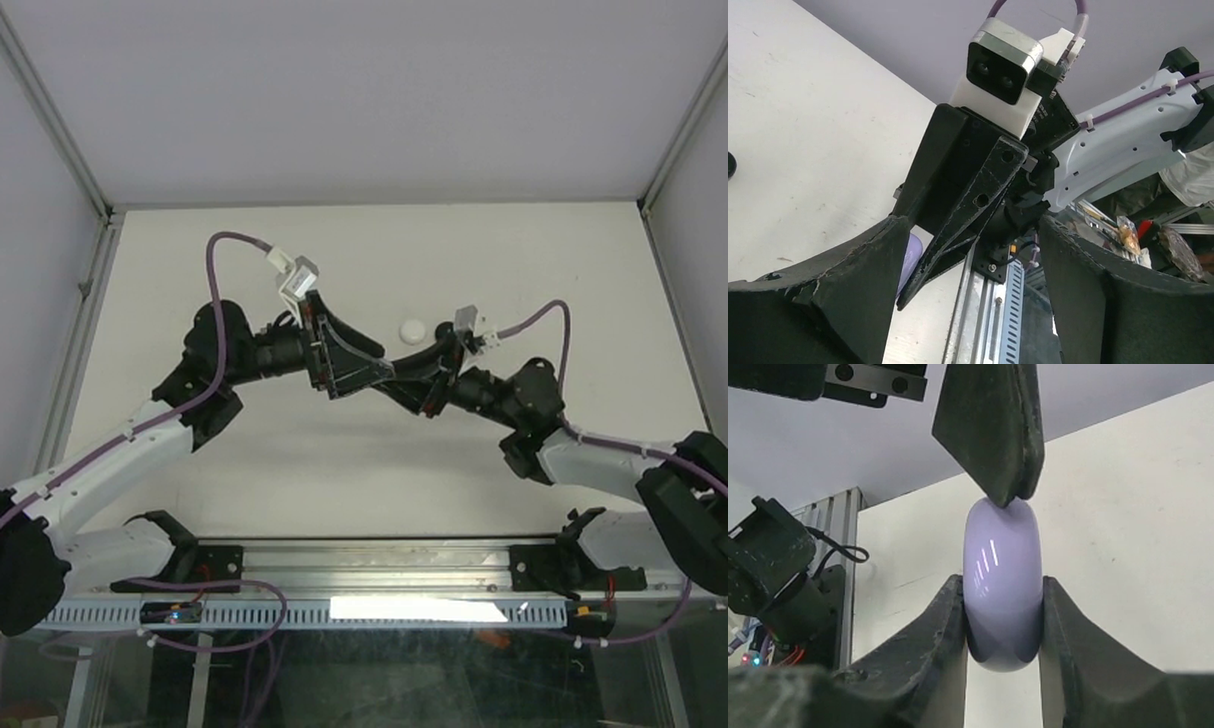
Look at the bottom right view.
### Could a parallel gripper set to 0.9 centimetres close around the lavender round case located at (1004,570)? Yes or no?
No

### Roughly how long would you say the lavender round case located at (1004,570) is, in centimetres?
Approximately 4.1 centimetres

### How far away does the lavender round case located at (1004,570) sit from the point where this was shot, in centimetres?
Approximately 11.6 centimetres

